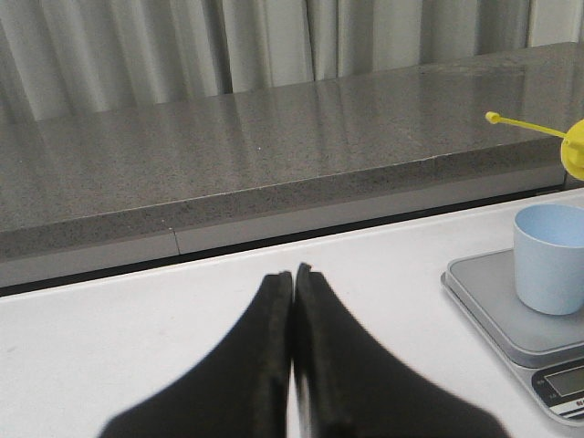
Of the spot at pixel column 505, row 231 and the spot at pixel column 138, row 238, the spot at pixel column 505, row 231 is lower.
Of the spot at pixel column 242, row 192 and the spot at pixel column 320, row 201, the spot at pixel column 320, row 201 is lower.
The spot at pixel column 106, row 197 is 9.2 centimeters above the table.
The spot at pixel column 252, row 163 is 9.3 centimeters above the table.
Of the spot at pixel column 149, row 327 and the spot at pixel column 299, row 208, the spot at pixel column 149, row 327 is lower.
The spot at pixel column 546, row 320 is 3.8 centimeters above the table.
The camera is 34.4 centimeters above the table.
